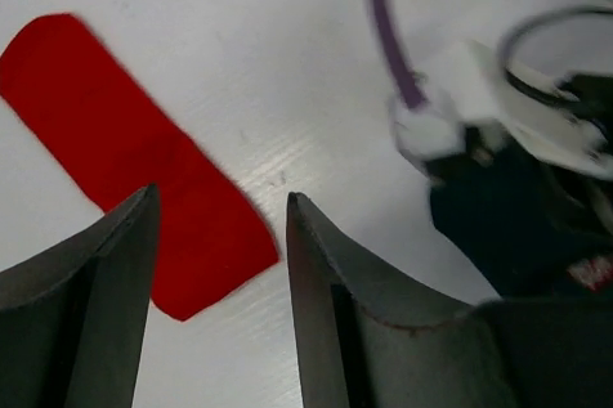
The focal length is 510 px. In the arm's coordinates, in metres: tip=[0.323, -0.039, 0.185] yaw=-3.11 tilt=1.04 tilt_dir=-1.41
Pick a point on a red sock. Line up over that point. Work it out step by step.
Red sock: pixel (122, 152)
Going straight down, the gripper lands at: (293, 209)
Error right in the image ~ -0.113 m
Error up in the image ~ 0.036 m
Image right, in the arm's axes = (cos(yaw), sin(yaw)) = (cos(-3.11), sin(-3.11)) = (-1.000, -0.032)
Image up, in the arm's axes = (-sin(yaw), cos(yaw)) = (0.032, -1.000)
Move = error right * image right + error up * image up = -0.113 * (-1.000, -0.032) + 0.036 * (0.032, -1.000) = (0.114, -0.032) m
Goal = tip + move = (0.323, -0.039) + (0.114, -0.032) = (0.437, -0.071) m
Distance to move = sqrt(0.114**2 + (-0.032)**2) = 0.118 m
Lined up to begin with (within 0.02 m)? 0.118 >= 0.02, so no
